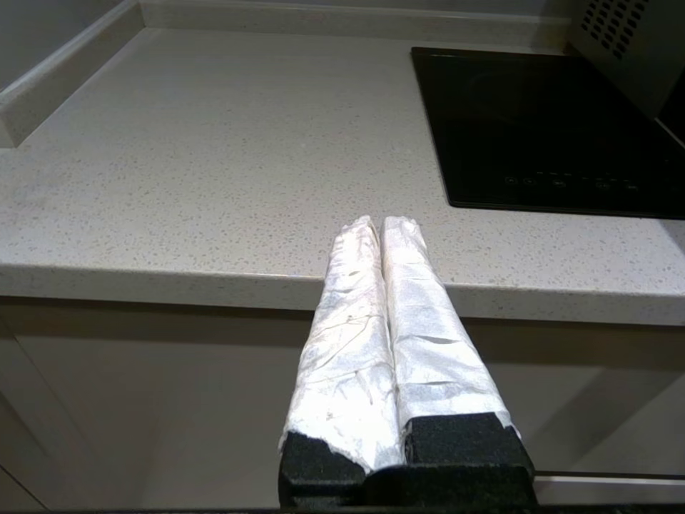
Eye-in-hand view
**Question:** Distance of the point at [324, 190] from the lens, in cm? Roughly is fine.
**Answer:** roughly 47 centimeters

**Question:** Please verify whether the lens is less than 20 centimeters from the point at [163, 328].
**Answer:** no

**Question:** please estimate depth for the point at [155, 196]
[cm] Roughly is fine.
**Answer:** roughly 45 centimeters

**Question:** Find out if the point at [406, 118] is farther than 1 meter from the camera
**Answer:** no

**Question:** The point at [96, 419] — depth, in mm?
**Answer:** roughly 585 millimeters

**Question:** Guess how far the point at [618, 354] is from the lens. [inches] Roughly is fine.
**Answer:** roughly 19 inches

